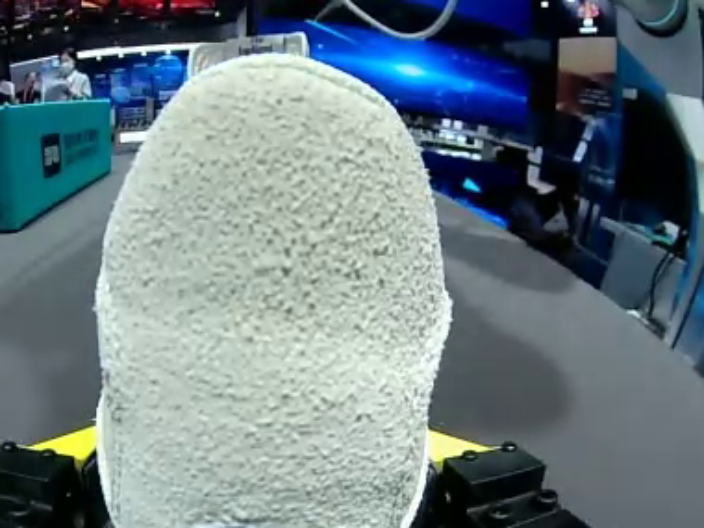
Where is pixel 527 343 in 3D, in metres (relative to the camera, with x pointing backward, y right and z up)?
(-0.244, 0.121, -0.051)

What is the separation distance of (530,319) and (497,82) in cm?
276.1

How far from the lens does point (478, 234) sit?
480 mm

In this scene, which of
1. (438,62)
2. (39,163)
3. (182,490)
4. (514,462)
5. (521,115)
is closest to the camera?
(182,490)

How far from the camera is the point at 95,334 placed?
0.182m

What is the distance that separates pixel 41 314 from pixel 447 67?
8.870 ft

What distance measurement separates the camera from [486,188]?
281.8 cm

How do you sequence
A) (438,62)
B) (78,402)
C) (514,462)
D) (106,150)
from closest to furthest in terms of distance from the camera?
(514,462) → (78,402) → (106,150) → (438,62)

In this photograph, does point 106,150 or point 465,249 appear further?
point 106,150

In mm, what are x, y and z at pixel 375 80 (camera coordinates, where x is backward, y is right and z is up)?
(-2272, 184, 1141)

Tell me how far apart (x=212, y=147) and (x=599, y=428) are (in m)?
0.221

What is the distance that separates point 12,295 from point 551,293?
445 millimetres

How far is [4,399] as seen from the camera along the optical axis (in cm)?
11.9

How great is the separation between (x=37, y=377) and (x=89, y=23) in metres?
5.531

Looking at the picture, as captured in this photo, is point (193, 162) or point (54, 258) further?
point (54, 258)

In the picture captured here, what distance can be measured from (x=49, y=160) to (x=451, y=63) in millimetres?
2568

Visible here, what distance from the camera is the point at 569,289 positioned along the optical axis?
352 millimetres

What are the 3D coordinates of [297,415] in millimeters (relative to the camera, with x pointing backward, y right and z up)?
(-51, -7, -21)

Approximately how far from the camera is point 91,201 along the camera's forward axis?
436 millimetres

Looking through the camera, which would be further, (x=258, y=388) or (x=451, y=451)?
(x=451, y=451)

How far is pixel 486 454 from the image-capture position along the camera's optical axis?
0.075 metres

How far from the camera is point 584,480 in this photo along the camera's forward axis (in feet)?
0.443

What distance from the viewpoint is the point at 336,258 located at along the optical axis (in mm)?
54
